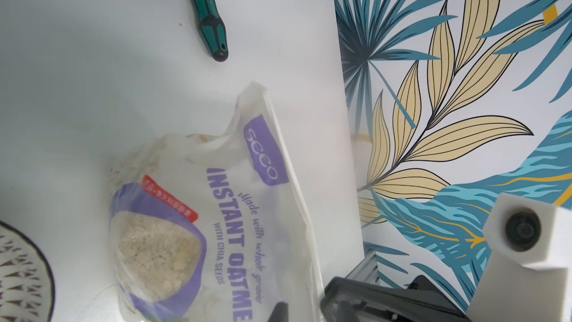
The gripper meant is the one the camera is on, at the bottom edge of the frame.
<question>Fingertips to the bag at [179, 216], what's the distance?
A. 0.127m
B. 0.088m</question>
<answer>B</answer>
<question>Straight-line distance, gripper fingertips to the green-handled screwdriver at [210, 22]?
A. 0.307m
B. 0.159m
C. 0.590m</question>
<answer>A</answer>
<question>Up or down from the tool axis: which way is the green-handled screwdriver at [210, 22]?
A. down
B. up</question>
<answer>B</answer>
